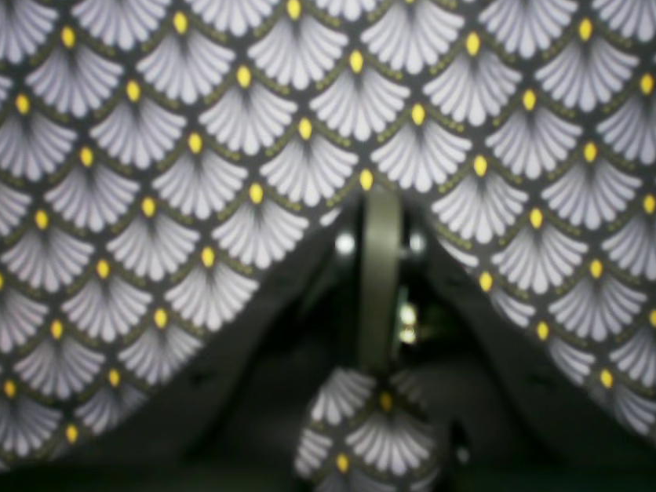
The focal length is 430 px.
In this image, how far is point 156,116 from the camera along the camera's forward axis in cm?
15.3

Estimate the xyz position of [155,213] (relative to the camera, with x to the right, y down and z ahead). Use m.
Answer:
(-0.060, -0.012, 0.156)

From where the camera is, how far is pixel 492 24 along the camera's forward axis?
133 millimetres

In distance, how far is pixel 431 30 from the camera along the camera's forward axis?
13.6 cm

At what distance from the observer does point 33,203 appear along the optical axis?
16.4 cm

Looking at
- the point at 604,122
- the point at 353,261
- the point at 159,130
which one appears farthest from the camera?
the point at 159,130

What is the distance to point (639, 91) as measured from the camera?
12.8cm

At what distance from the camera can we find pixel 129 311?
161 mm

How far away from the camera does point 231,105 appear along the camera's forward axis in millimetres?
149

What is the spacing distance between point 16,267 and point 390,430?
0.488ft

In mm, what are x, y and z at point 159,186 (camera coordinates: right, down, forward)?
(-58, -21, 155)

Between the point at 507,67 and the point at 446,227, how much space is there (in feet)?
0.183

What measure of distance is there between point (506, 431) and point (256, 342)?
4.0cm

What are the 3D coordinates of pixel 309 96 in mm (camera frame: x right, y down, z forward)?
(-6, -50, 144)

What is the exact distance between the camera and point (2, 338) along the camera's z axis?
0.562ft

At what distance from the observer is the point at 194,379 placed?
0.064 metres

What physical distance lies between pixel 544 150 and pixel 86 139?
0.158 m

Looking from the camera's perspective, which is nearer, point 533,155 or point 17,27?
point 533,155

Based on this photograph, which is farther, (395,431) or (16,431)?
(16,431)

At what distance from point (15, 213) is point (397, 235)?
0.147m

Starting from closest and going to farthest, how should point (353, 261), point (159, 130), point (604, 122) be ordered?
point (353, 261) → point (604, 122) → point (159, 130)

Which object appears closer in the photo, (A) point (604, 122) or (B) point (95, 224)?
(A) point (604, 122)

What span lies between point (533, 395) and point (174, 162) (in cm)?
13.5
